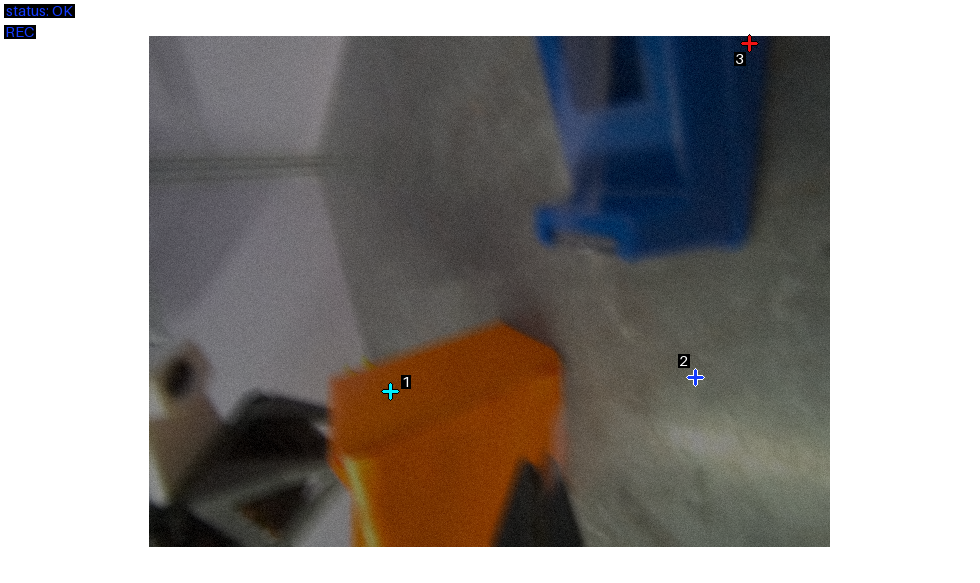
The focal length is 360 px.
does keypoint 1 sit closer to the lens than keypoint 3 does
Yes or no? No
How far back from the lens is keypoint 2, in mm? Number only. 159
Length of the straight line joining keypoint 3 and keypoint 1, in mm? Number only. 222
